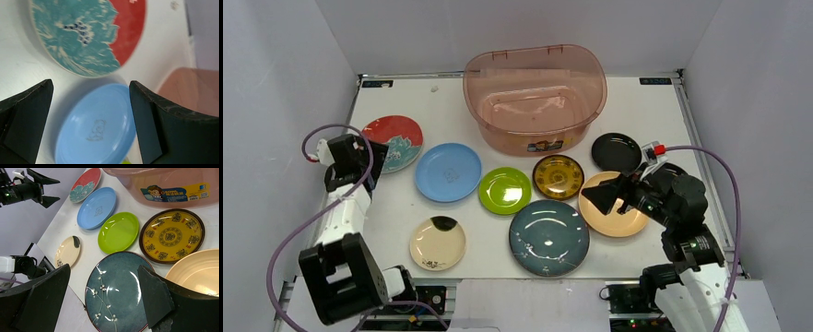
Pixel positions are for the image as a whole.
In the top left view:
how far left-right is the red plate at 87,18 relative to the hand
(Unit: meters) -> 0.010 meters left
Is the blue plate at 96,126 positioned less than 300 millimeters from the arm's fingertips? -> yes
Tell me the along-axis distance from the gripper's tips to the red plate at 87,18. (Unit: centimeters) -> 14.3 centimeters
